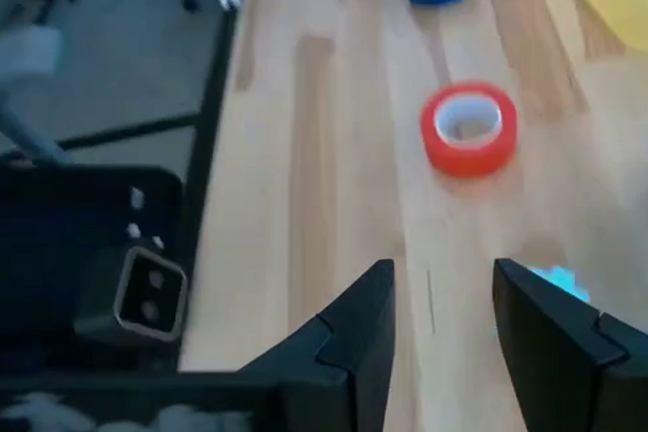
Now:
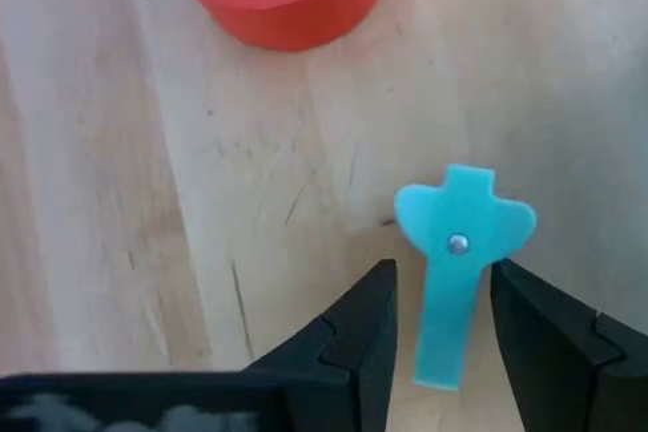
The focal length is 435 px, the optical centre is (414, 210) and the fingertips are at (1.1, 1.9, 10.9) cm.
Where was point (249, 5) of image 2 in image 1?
[446, 155]
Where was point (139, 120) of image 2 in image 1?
[391, 204]
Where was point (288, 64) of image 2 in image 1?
[465, 186]
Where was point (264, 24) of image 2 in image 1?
[453, 164]
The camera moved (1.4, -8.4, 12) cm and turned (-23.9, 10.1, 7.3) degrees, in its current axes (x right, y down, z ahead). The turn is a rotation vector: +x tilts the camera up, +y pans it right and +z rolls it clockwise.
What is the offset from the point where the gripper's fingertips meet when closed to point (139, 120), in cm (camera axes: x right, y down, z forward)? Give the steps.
Match in image 1: (391, 204)
Lens distortion: small
Corrected for the turn = (391, 204) rotated by (23.9, -10.1, -7.3) degrees = (292, 16)
Disparity in x = 292 − 139 = 153 px
Pixels from centre = 292 − 414 = -122 px
Depth = (focal length × move right − pixels from centre × move ahead) / disparity = (435 × 1.4 − (-122) × 12) / 153 = (609 − (-1464)) / 153 = 2073 / 153 = 13.5 cm
Right of the camera = (x − centre x) × depth / focal length = (139 − 414) × 13.5 / 435 = -8.5 cm
Down from the camera = (y − centre y) × depth / focal length = (120 − 210) × 13.5 / 435 = -2.8 cm
From the fingertips = (right, down, depth) − fingertips = (-8.5, -2.8, 13.5) − (1.1, 1.9, 10.9) = (-9.6, -4.7, 2.6) cm
Between the fingers? no
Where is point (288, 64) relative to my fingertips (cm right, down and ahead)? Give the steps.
Match in image 1: (465, 186)
Lens distortion: small
Corrected for the turn = (465, 186) rotated by (23.9, -10.1, -7.3) degrees = (372, -14)
Disparity in x = 372 − 288 = 84 px
Pixels from centre = 372 − 414 = -42 px
Depth = (focal length × move right − pixels from centre × move ahead) / disparity = (435 × 1.4 − (-42) × 12) / 84 = (609 − (-504)) / 84 = 1113 / 84 = 13.2 cm
Right of the camera = (x − centre x) × depth / focal length = (288 − 414) × 13.2 / 435 = -3.8 cm
Down from the camera = (y − centre y) × depth / focal length = (64 − 210) × 13.2 / 435 = -4.4 cm
From the fingertips = (right, down, depth) − fingertips = (-3.8, -4.4, 13.2) − (1.1, 1.9, 10.9) = (-4.9, -6.3, 2.3) cm
Between the fingers? no
